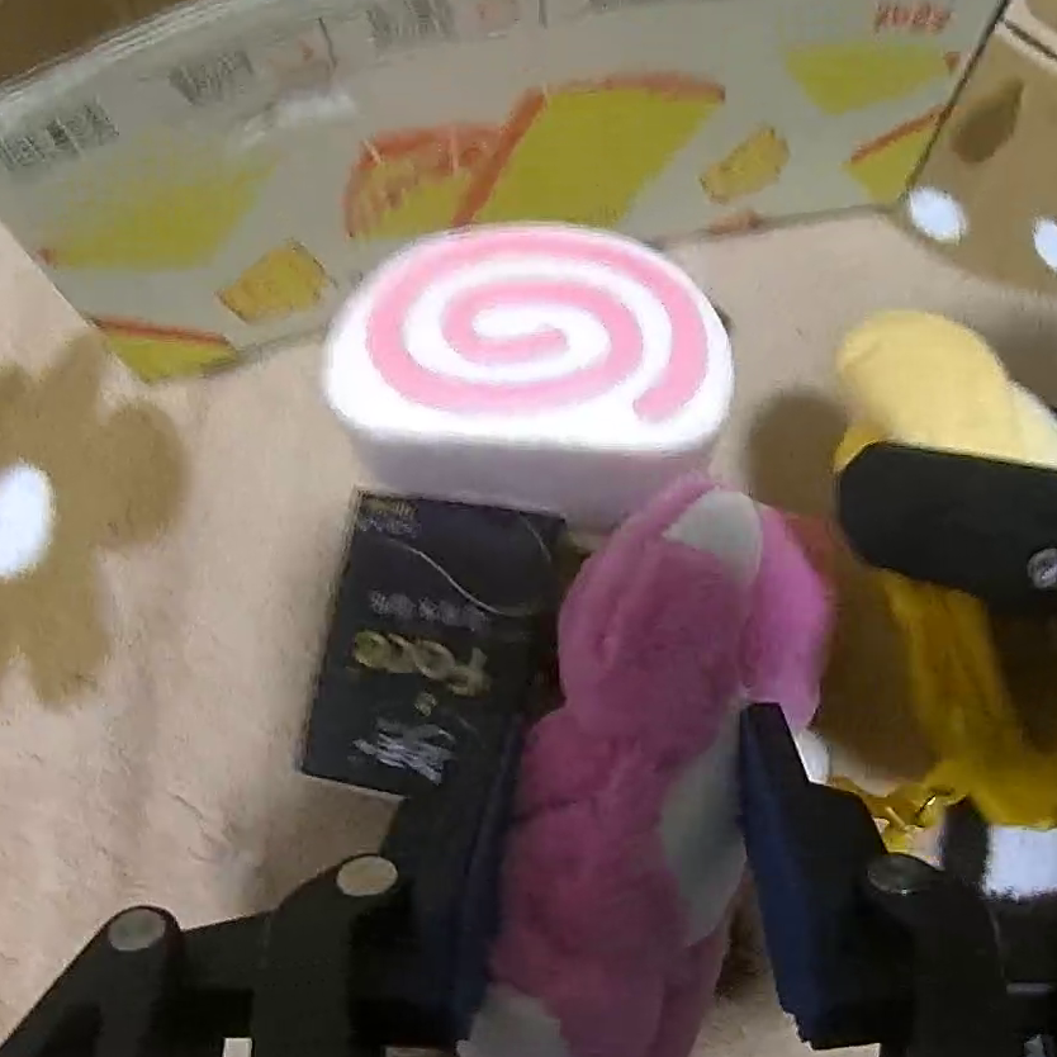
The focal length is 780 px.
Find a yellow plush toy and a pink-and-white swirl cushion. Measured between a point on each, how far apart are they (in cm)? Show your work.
Yellow plush toy: at (947, 411), depth ≈ 12.3 cm
Pink-and-white swirl cushion: at (529, 360), depth ≈ 14.5 cm
Gap in the image plane ≈ 7.3 cm
Depth gap = 14.5 − 12.3 = 2.2 cm
Straight-line distance = √(gap in the image plane² + depth gap²) = √(7.3² + 2.2²) = 7.6 cm
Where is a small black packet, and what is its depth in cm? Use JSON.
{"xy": [427, 639], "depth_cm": 15.4}
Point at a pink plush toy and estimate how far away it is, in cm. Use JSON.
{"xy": [643, 715], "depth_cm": 10.8}
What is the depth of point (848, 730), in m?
0.171
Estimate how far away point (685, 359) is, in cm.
14.9
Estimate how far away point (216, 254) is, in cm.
15.5
